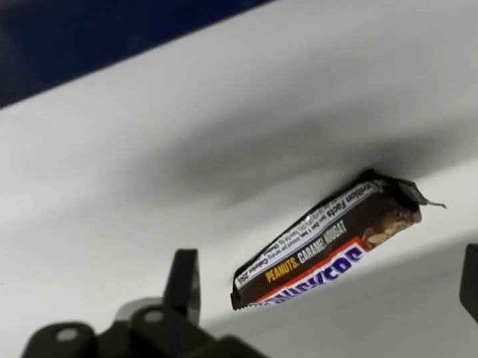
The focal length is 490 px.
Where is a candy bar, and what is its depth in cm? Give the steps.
Pixel: (328, 249)
Opposite edges: (307, 210), (347, 270)
Apparent span = √((347 − 307)² + (270 − 210)²) = 72 px
Physical span ≈ 3.4 cm
Depth = focal length × physical span ÷ apparent span = 490 × 3.4 ÷ 72 = 23.1 cm
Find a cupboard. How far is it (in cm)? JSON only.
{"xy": [7, 255], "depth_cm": 19.7}
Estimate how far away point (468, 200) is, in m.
0.278
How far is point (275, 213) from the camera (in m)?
0.226
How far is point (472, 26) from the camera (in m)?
0.149
